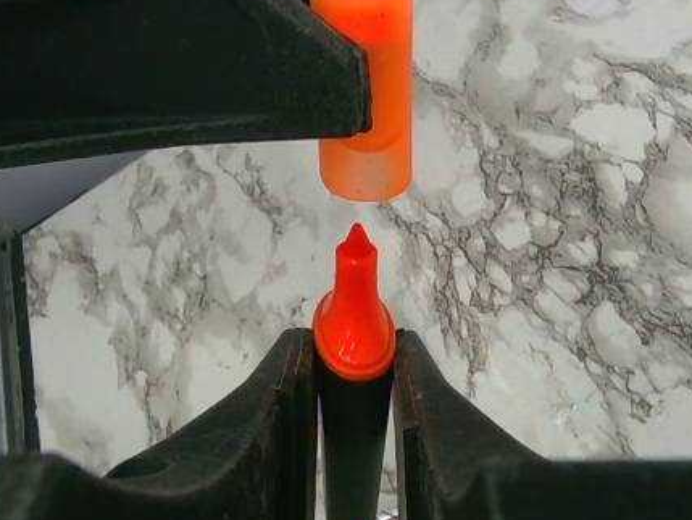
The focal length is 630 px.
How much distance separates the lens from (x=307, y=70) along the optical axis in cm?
9.0

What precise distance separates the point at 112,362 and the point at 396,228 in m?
0.233

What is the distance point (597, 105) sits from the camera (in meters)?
0.417

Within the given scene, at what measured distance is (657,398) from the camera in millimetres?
309

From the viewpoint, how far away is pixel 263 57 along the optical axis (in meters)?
0.091

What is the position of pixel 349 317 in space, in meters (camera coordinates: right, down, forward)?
(0.001, 0.011, 0.120)

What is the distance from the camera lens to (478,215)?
41.0cm

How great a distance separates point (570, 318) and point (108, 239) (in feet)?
1.283

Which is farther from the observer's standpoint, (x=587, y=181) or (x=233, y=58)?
(x=587, y=181)

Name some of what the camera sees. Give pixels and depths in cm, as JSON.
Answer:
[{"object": "stubby black marker", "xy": [355, 428], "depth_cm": 13.1}, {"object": "cap", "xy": [391, 81], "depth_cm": 9.5}]

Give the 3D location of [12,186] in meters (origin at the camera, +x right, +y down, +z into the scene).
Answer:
(-0.323, -0.071, 0.628)

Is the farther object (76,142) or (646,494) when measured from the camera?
(76,142)

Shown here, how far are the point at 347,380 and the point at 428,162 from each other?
0.348 metres

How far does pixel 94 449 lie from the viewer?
44.0 centimetres

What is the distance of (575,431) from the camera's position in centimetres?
31.8

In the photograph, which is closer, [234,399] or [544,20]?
[234,399]

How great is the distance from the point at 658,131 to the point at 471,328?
0.174 metres

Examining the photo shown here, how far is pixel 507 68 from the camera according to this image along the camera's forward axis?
0.469m
